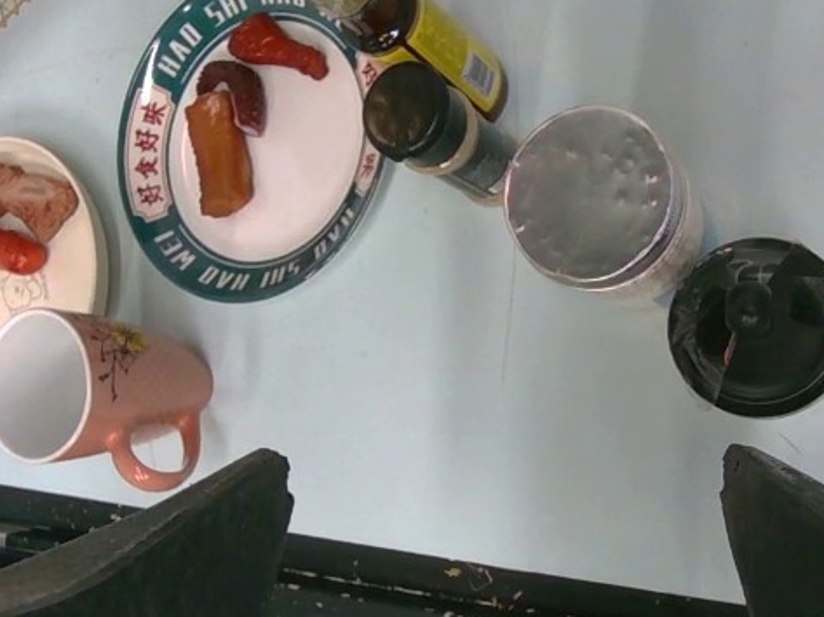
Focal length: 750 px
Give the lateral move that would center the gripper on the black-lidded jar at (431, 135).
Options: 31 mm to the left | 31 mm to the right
31 mm to the left
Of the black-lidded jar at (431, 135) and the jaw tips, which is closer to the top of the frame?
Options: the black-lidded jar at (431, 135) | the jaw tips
the black-lidded jar at (431, 135)
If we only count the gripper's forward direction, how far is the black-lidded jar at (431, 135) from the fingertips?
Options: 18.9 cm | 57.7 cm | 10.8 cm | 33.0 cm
18.9 cm
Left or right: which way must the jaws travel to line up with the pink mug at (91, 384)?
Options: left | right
left
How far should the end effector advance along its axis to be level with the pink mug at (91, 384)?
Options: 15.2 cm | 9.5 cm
15.2 cm
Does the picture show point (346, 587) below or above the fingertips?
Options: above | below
below
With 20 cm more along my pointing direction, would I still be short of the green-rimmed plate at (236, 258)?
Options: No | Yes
Yes
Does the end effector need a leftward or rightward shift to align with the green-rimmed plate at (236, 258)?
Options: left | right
left
